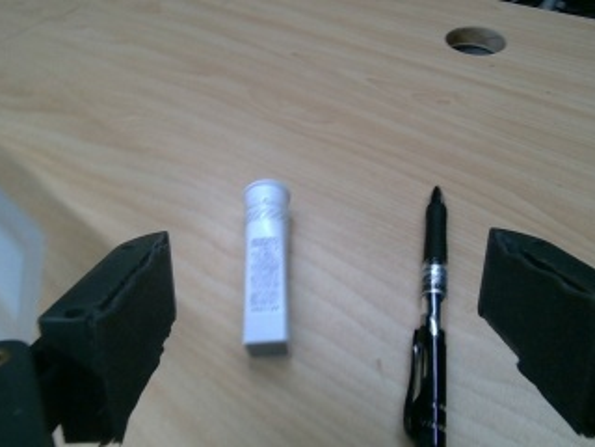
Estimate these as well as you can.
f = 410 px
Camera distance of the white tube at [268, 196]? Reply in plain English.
The camera sees the white tube at [268, 196] at a depth of 211 mm.
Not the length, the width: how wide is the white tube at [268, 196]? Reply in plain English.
To grasp the white tube at [268, 196], the gripper must open about 19 mm.
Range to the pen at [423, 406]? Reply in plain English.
The camera is separated from the pen at [423, 406] by 161 mm.
